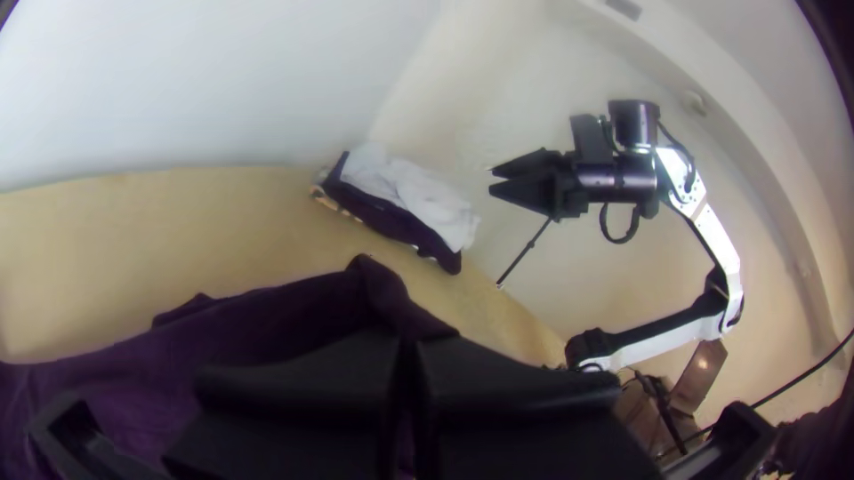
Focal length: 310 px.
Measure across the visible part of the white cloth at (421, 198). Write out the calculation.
True size ≈ 29.2 cm
Edge pixels: (350, 153), (474, 232)
Size in the image = √((474 - 350)² + (232 - 153)²) = 147 px
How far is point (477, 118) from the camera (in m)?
1.702
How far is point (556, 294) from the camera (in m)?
1.573
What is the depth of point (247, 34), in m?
0.466
